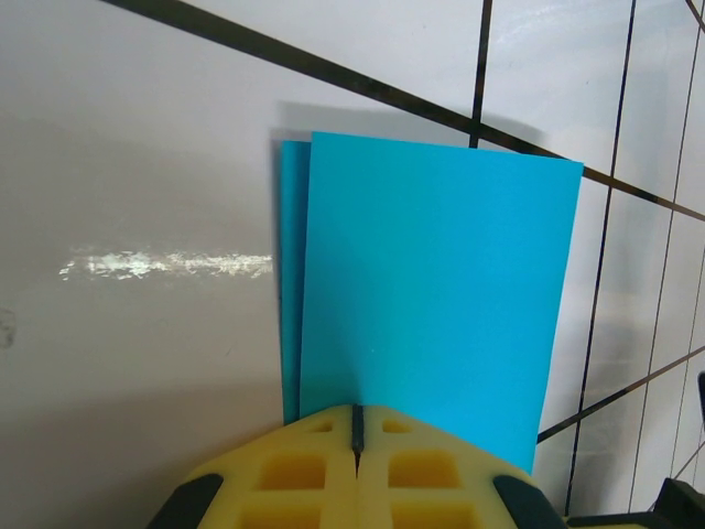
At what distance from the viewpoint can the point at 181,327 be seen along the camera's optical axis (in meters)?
0.069

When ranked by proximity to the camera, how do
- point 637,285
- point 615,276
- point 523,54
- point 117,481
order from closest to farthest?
1. point 117,481
2. point 523,54
3. point 615,276
4. point 637,285

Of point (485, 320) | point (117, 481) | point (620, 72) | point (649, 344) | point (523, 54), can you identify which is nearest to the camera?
point (117, 481)

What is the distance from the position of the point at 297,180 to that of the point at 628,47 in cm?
17.0

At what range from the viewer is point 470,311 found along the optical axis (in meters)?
0.100

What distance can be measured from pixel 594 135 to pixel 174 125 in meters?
0.155

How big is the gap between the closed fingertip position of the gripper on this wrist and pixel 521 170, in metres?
0.068

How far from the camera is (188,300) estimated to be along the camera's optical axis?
0.069 metres

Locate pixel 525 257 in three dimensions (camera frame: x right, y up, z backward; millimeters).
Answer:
(42, 2, -105)

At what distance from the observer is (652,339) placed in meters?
0.248

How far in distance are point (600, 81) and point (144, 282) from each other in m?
0.171

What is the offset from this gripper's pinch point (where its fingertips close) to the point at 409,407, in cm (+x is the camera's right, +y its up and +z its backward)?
(1.2, 0.3, -0.3)

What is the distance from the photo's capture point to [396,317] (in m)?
0.090

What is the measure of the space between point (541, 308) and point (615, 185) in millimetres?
104

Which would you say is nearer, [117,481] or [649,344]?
[117,481]

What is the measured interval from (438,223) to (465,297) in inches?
0.75

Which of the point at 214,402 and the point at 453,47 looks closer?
the point at 214,402

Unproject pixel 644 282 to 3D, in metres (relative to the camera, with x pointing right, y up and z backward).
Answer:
(0.154, -0.008, -0.226)

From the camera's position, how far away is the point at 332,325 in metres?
0.084

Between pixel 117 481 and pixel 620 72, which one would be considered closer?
pixel 117 481

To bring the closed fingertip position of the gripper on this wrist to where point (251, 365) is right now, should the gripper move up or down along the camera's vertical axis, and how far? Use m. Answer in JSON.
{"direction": "up", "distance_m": 0.017}

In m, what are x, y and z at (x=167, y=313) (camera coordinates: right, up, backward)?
(-0.028, -0.007, -0.067)

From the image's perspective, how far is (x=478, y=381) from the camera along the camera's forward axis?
0.347 ft

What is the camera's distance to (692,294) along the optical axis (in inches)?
11.93

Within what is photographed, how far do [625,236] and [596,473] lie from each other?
0.116 meters

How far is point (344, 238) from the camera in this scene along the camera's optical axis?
0.082 meters

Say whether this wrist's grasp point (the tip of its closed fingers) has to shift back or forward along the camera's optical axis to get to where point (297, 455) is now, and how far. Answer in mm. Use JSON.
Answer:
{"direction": "back", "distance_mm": 23}
